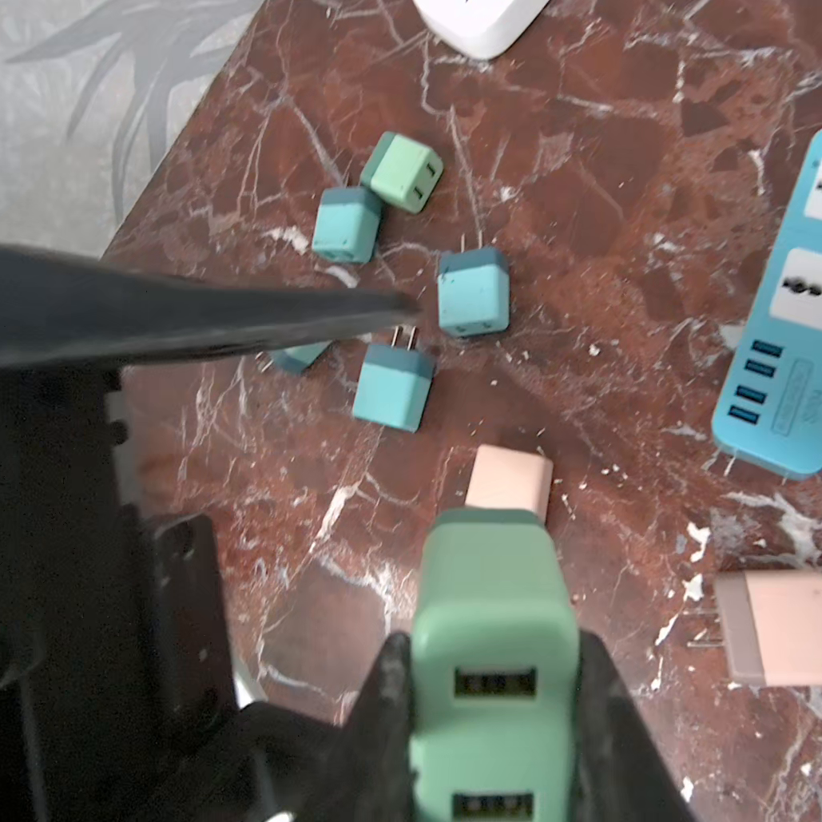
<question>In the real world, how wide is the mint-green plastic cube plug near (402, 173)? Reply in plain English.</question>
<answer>It's about 0.050 m across.</answer>
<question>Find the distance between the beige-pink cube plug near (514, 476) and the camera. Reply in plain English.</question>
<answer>The camera is 0.293 m from the beige-pink cube plug near (514, 476).</answer>
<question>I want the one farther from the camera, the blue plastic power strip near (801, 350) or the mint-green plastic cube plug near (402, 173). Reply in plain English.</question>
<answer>The mint-green plastic cube plug is further.</answer>
